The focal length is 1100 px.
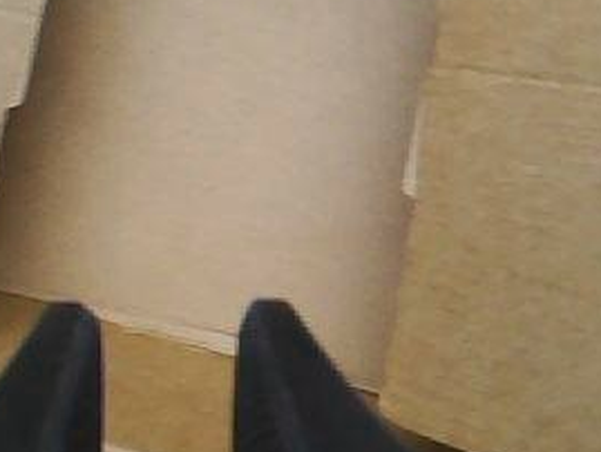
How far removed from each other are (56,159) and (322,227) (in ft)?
0.302

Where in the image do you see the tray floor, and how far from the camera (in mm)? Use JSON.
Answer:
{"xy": [217, 30], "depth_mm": 365}

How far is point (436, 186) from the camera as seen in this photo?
0.964ft

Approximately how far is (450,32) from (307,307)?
107mm

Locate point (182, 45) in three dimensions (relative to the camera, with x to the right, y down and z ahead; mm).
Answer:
(-39, -60, 366)

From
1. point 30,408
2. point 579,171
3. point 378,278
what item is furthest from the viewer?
point 378,278

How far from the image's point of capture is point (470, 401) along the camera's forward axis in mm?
280

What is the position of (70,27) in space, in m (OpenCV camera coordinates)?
(-0.078, -0.067, 0.369)

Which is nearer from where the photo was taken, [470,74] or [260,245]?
[470,74]

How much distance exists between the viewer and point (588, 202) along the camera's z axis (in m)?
0.265

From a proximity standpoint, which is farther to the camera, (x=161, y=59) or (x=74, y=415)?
(x=161, y=59)

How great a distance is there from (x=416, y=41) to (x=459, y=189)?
0.087m

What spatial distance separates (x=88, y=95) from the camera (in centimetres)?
36.8

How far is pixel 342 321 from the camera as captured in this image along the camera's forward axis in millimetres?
361

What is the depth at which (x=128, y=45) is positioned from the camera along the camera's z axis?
36.7 cm

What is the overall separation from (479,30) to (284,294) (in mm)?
113

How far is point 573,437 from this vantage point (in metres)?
0.262

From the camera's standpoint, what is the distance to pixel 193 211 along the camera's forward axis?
365mm
